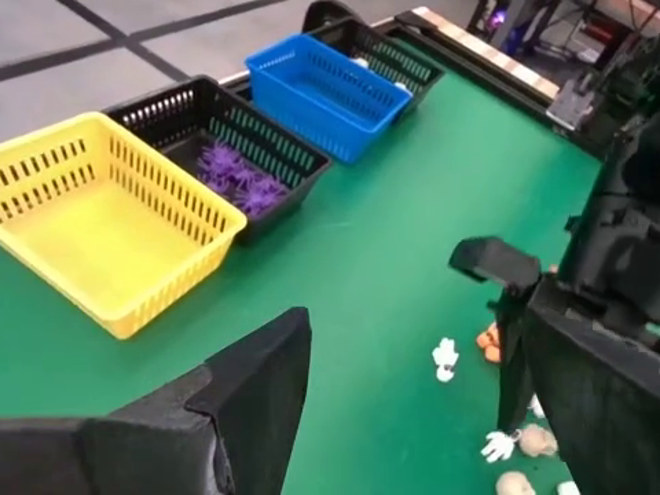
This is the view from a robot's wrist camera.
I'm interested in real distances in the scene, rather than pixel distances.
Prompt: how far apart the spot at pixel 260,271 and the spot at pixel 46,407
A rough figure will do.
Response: 6 inches

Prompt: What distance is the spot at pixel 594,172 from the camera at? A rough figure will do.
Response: 25 inches

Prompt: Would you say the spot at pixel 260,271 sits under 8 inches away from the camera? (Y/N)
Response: N

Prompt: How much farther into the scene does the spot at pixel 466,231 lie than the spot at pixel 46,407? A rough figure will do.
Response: 8 inches

